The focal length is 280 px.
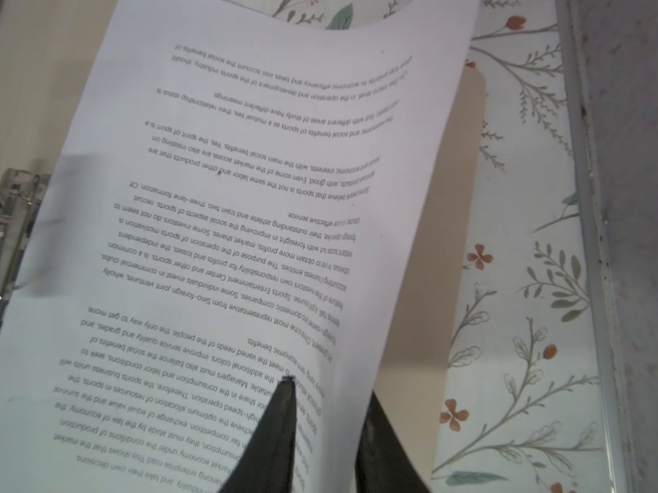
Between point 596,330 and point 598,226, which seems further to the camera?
point 598,226

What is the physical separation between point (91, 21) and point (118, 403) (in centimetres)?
19.6

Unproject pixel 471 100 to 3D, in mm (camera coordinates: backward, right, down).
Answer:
(-152, 79, -76)

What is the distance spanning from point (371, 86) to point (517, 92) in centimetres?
8.2

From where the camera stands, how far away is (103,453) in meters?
0.134

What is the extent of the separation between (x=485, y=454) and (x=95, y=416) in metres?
0.192

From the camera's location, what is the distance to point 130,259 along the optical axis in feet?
0.461

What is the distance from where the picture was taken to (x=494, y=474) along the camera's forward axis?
0.139 m

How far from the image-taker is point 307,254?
143mm

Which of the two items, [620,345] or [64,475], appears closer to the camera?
[64,475]

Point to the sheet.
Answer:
[231, 213]

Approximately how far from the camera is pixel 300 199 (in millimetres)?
145

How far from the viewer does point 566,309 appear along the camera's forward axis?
0.479 ft

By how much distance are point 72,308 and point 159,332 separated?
0.148 feet

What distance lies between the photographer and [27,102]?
147 mm

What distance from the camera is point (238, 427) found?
5.37 inches

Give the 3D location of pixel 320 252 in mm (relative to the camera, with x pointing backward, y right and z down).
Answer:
(-143, -5, 3)
